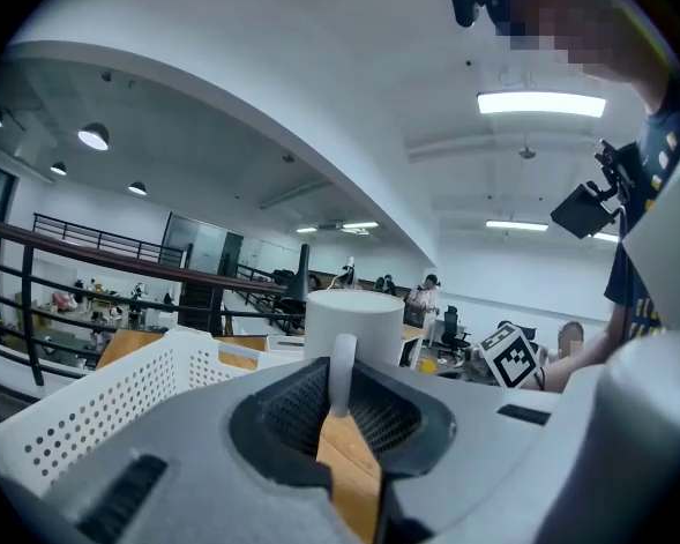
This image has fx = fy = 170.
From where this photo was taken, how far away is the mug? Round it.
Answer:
0.1m.
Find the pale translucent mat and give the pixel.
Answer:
Pale translucent mat not found.
